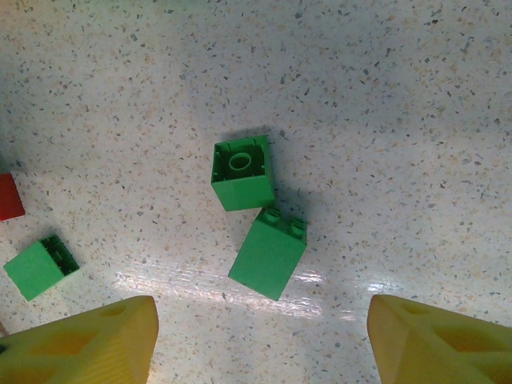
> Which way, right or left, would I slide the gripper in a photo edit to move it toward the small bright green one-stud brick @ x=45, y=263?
left
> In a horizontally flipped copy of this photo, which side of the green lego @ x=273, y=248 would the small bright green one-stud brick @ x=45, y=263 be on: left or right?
right
